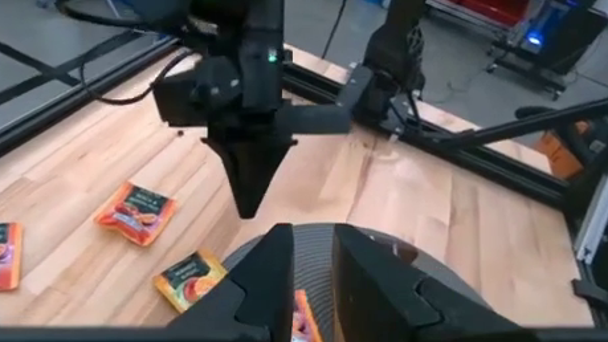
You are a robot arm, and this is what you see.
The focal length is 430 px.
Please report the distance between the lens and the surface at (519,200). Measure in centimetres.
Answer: About 73.2 cm from the camera.
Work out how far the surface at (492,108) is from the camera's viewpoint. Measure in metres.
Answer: Close to 3.177 m.
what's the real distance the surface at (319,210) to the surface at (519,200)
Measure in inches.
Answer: roughly 14.9 in
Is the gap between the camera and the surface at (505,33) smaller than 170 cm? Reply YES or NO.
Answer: NO
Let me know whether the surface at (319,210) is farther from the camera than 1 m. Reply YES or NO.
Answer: NO
